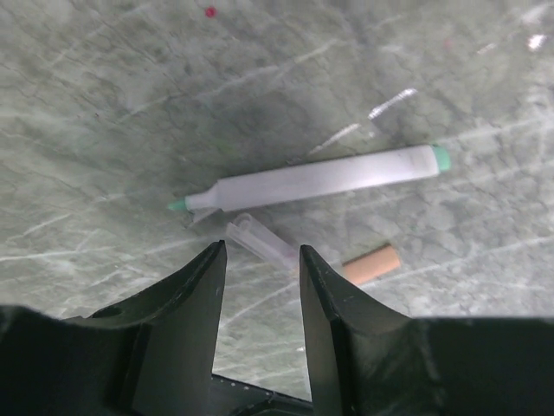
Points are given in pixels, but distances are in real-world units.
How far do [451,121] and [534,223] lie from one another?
11.7 centimetres

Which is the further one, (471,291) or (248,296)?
(471,291)

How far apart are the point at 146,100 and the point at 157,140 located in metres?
0.015

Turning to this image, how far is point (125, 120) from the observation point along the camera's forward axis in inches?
4.27

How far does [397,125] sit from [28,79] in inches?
4.81

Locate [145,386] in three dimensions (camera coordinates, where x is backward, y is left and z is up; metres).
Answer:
(-0.064, 0.025, -0.034)

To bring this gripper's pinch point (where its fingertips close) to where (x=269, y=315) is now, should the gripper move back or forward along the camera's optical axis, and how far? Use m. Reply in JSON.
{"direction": "forward", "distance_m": 0.075}

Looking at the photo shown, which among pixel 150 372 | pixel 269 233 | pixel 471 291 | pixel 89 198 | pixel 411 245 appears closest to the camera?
pixel 150 372

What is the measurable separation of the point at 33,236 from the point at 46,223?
0.42 inches

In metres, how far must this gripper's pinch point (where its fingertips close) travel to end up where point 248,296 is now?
0.064

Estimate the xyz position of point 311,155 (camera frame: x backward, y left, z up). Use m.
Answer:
(-0.132, -0.014, 0.021)

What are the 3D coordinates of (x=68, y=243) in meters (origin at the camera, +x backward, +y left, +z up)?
(-0.144, 0.089, -0.014)

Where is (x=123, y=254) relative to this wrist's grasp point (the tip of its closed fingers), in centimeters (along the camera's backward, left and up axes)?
(-0.6, 6.4, -0.3)

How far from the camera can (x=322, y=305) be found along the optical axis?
0.081 meters

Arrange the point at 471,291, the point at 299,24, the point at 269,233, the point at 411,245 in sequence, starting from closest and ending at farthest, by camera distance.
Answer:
the point at 299,24 → the point at 269,233 → the point at 411,245 → the point at 471,291

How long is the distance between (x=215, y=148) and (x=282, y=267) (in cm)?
8.6

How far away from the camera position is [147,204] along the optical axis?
0.136 metres

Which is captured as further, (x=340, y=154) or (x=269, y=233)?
(x=269, y=233)

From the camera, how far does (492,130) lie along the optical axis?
140 mm

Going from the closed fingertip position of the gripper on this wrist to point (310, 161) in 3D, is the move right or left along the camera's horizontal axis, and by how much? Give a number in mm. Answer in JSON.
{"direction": "right", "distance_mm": 20}

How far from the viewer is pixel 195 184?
13.3cm

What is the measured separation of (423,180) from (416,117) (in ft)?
0.122

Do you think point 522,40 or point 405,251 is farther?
point 405,251

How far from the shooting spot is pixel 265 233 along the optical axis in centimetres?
16.1

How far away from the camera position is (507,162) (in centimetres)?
15.7

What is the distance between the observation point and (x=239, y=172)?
133mm

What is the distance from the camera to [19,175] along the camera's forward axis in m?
0.116
